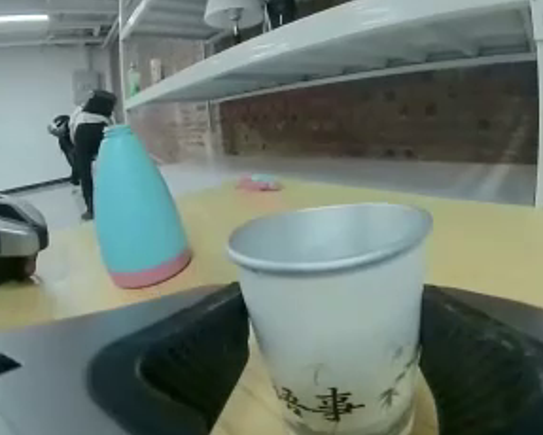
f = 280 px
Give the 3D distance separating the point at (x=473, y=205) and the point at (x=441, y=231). It comes to 8.9 centimetres.
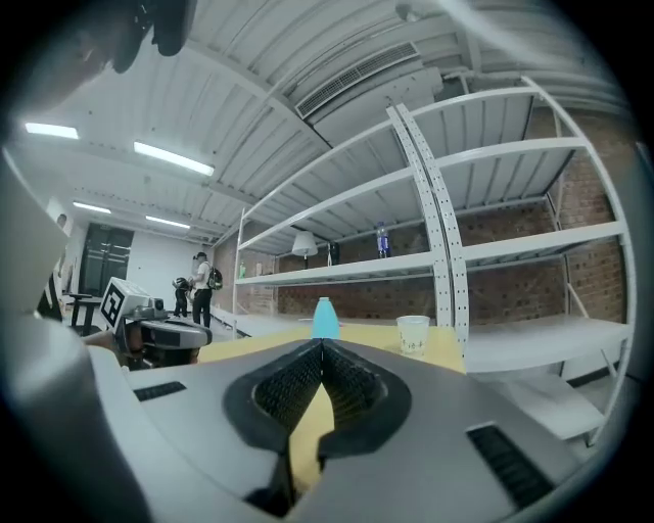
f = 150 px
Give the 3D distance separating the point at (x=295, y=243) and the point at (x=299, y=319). It comes to 78.9 centimetres.
